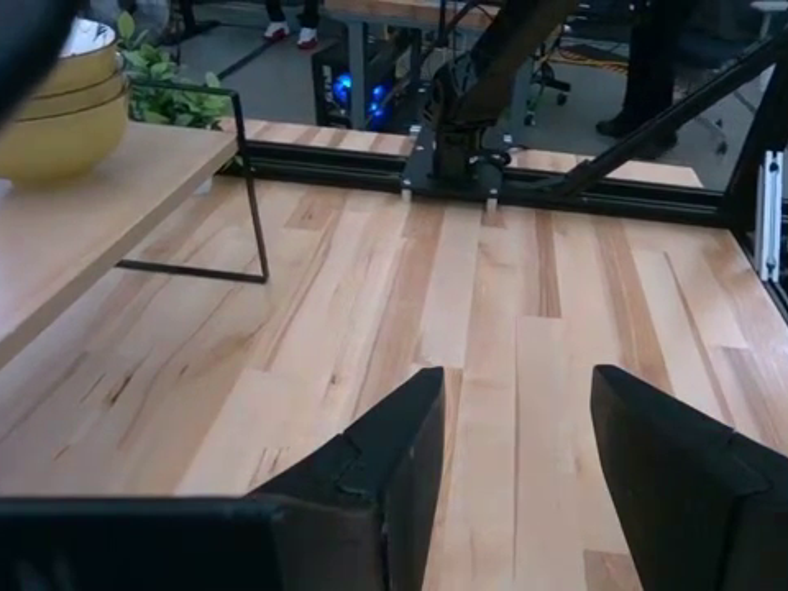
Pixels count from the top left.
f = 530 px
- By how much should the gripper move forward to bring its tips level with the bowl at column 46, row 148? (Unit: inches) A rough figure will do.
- 9 in
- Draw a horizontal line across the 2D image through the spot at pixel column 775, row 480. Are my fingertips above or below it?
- above
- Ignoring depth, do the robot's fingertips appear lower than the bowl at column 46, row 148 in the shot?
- yes
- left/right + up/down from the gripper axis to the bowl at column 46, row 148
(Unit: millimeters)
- left 257 mm, up 34 mm
